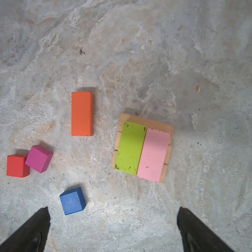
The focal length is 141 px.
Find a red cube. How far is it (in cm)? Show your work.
Pixel: (17, 166)
Edge pixels: (6, 165), (28, 166)
Apparent size = sqrt((28 - 6)^2 + (166 - 165)^2) = 22 px
Real size ≈ 3.4 cm
Distance from the camera = focal length * real size / apparent size = 141 * 3.4 / 22 = 21.8 cm
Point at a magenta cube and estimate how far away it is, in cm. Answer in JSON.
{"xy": [39, 158], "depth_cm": 21.7}
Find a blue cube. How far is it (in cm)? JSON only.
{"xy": [72, 200], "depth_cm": 21.1}
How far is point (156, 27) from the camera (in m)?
0.201
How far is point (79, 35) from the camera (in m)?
0.218
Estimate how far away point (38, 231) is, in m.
0.078
